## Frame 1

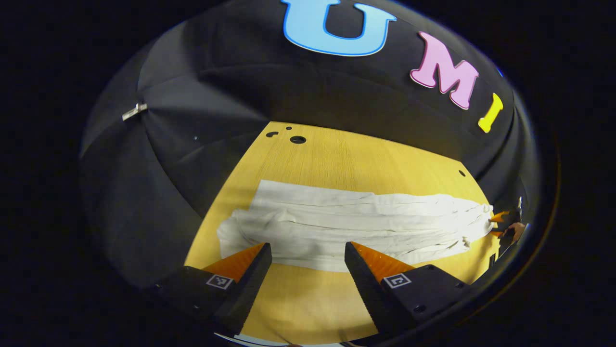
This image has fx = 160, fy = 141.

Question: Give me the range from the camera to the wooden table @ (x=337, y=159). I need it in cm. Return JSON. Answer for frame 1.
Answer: {"estimate_cm": 46.5}

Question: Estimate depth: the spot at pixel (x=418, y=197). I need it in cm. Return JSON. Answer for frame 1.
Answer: {"estimate_cm": 36.3}

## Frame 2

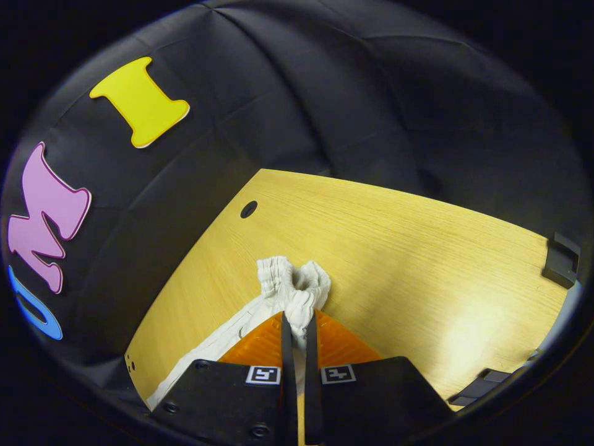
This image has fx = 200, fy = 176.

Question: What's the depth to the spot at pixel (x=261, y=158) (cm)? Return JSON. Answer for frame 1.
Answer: {"estimate_cm": 42.4}

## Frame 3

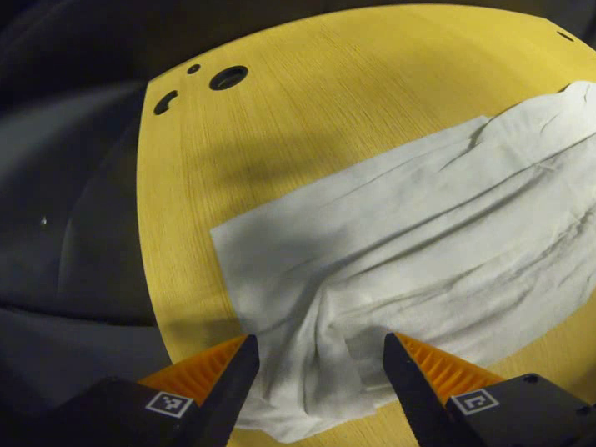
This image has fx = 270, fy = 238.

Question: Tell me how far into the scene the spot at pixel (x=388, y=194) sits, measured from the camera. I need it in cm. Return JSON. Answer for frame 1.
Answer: {"estimate_cm": 36.0}

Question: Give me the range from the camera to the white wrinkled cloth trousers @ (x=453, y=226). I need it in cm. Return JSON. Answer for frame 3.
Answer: {"estimate_cm": 17.3}

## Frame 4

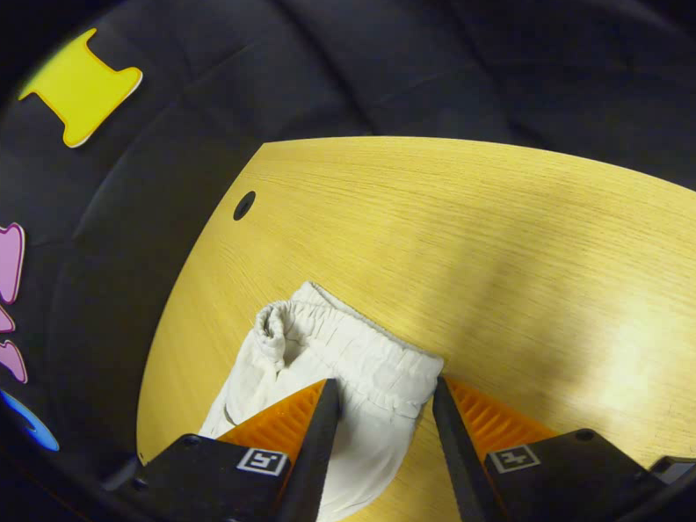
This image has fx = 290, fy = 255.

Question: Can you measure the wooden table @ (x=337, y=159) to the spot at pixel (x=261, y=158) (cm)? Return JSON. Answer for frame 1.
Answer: {"estimate_cm": 22.8}

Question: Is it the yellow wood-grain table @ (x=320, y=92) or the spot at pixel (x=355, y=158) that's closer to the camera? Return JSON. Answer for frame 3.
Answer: {"estimate": "spot at pixel (x=355, y=158)"}

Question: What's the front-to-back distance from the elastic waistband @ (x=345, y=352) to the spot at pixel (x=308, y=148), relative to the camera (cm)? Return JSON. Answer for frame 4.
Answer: {"estimate_cm": 20.8}

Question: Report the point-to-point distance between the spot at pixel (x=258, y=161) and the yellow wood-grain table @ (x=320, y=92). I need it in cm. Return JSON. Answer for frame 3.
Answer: {"estimate_cm": 11.5}

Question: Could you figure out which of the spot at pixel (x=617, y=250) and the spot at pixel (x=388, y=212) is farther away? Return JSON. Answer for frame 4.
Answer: {"estimate": "spot at pixel (x=388, y=212)"}

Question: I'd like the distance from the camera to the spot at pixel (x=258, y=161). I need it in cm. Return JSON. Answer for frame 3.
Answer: {"estimate_cm": 24.2}

